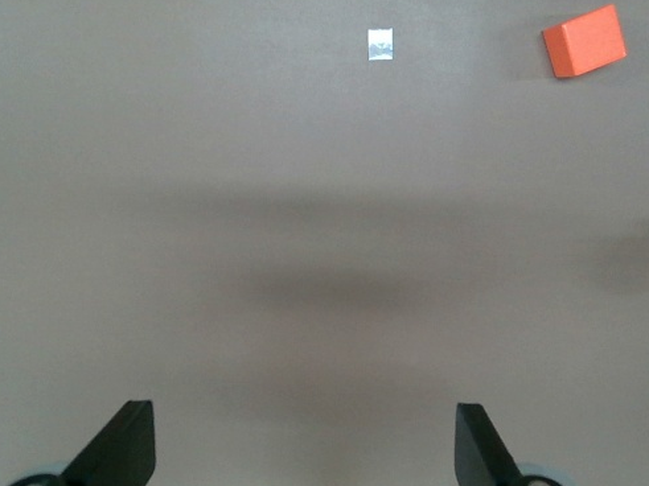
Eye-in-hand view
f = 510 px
the surface at [89, 78] depth value - 51.9 centimetres
distance to the surface at [33, 425] minus distance to the surface at [287, 127] - 11.7 centimetres
the surface at [439, 171] depth value - 53.0 centimetres
lens-to-surface at [596, 478] distance - 62.8 centimetres
Euclidean the surface at [287, 127]–the surface at [463, 264] - 24.0 centimetres
